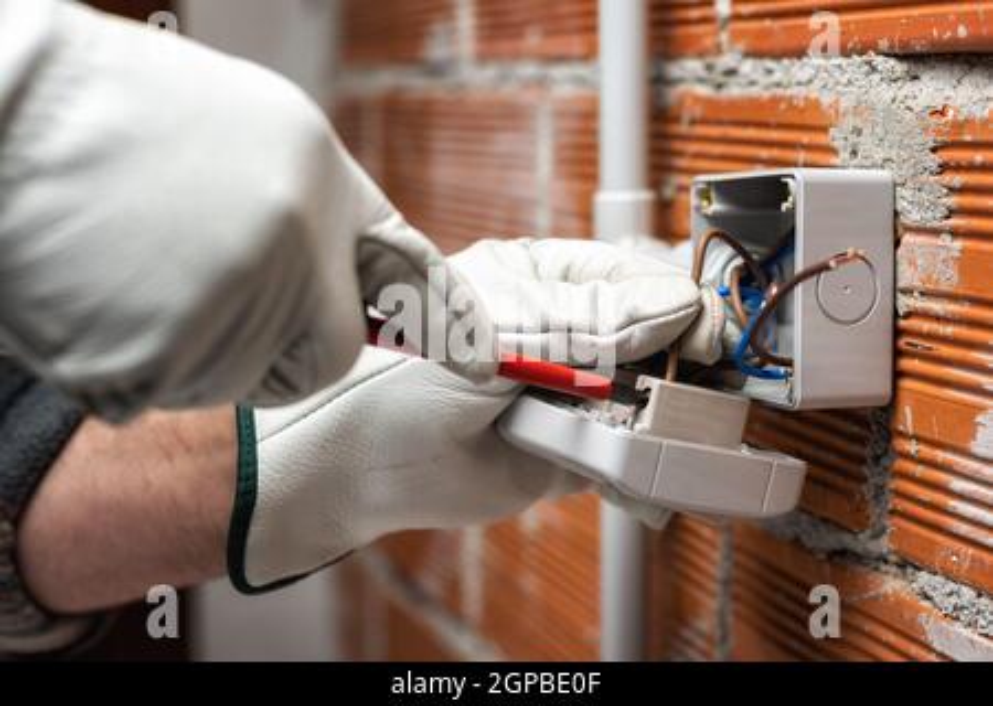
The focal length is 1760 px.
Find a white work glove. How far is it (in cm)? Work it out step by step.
Pixel: (440, 418)
Edges: (228, 554), (674, 268)
Apparent size = sqrt((674 - 228)^2 + (554 - 268)^2) = 530 px
True size: about 18.1 cm
Depth = focal length * true size / apparent size = 1760 * 18.1 / 530 = 60.1 cm
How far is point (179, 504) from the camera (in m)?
0.640
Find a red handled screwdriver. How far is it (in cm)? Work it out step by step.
Pixel: (526, 369)
Edges: (369, 332), (612, 391)
Apparent size = sqrt((612 - 369)^2 + (391 - 332)^2) = 250 px
True size: about 7.5 cm
Depth = focal length * true size / apparent size = 1760 * 7.5 / 250 = 52.8 cm
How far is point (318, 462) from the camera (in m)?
0.598
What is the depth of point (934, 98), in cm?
52.8
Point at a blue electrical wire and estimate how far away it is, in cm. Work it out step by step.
Pixel: (749, 332)
Edges: (744, 287), (760, 378)
Apparent size = sqrt((760 - 744)^2 + (378 - 287)^2) = 92 px
True size: about 3.0 cm
Depth = focal length * true size / apparent size = 1760 * 3.0 / 92 = 57.4 cm
